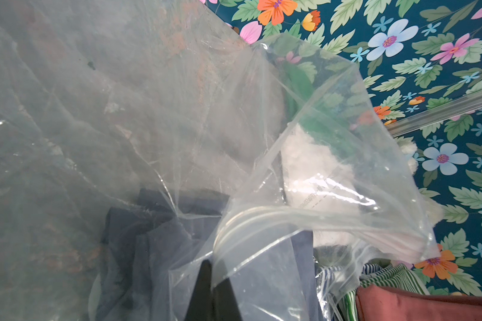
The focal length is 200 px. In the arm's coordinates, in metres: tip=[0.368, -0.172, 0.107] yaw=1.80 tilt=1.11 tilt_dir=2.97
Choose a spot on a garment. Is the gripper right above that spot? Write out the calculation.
Garment: pixel (393, 310)
Spot straight below the gripper: (142, 269)
Offset right in the picture ≈ 0.291 m
Offset up in the picture ≈ -0.041 m
Picture right, in the arm's axes = (cos(yaw), sin(yaw)) = (cos(1.80), sin(1.80)) = (-0.227, 0.974)
Picture up, in the arm's axes = (-sin(yaw), cos(yaw)) = (-0.974, -0.227)
Move = offset right × picture right + offset up × picture up = 0.291 × (-0.227, 0.974) + (-0.041) × (-0.974, -0.227) = (-0.026, 0.293) m
Target = tip + move = (0.368, -0.172) + (-0.026, 0.293) = (0.342, 0.121) m
Distance to move = √((-0.026)² + 0.293²) = 0.294 m
Lined up (within 0.02 m)? 0.294 ≥ 0.02, so no
